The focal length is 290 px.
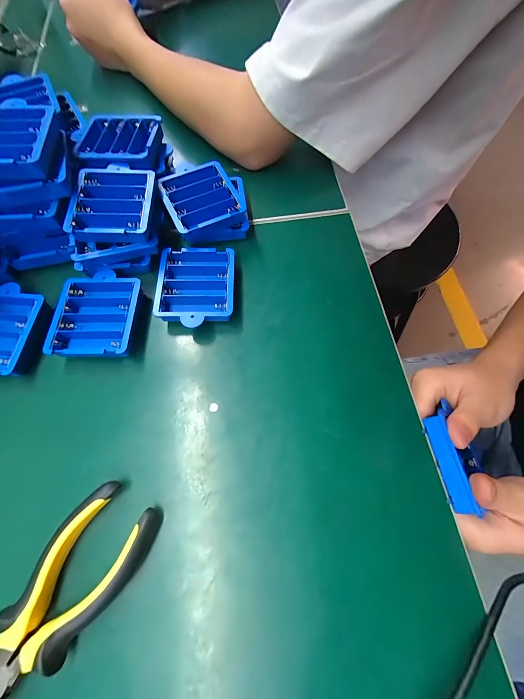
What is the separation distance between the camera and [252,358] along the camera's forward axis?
24.1 cm

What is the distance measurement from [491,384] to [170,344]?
271mm

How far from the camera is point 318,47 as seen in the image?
8.28 inches

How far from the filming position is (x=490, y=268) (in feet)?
4.359

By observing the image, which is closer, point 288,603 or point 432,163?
point 288,603

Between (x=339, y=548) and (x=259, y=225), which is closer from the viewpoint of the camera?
(x=339, y=548)

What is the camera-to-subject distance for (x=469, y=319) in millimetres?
1066

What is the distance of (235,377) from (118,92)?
42.8 centimetres

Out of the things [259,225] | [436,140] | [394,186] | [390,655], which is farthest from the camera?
[394,186]

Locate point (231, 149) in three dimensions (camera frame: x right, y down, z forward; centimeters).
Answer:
(-3.2, -21.6, 29.4)

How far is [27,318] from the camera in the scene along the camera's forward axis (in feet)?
0.771

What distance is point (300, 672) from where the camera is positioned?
0.180 meters

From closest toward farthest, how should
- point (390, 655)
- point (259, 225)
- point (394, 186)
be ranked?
point (390, 655)
point (259, 225)
point (394, 186)

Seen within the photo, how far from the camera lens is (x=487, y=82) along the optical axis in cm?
26.6

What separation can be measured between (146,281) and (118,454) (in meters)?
0.150

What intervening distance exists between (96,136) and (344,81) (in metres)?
0.236

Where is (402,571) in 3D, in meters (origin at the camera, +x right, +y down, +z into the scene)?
(0.091, 0.142, 0.190)

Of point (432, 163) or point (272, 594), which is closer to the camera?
point (272, 594)

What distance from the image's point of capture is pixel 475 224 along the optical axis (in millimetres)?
1197

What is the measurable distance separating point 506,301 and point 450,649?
1712 millimetres

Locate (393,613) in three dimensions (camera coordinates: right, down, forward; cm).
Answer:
(8.1, 16.1, 18.3)

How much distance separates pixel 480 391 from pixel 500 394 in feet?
0.053

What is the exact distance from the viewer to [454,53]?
22.1 cm
